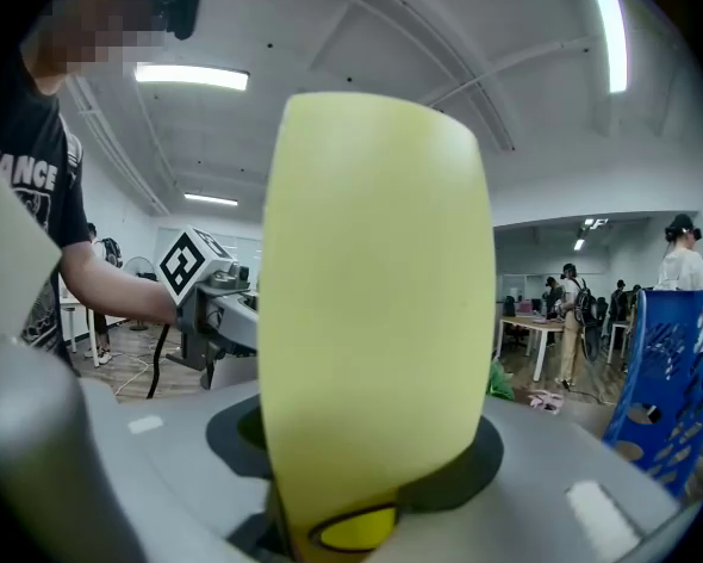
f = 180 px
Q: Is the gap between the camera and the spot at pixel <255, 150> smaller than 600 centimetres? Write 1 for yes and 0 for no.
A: 1
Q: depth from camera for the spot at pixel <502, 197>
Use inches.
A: approx. 80.2 inches
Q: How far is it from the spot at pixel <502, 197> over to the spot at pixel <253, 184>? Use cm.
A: approx. 530.1 centimetres
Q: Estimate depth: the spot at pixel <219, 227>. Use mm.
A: approx. 4335 millimetres
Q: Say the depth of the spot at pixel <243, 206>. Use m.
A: approx. 4.575 metres
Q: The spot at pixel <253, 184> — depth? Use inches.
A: approx. 158.5 inches
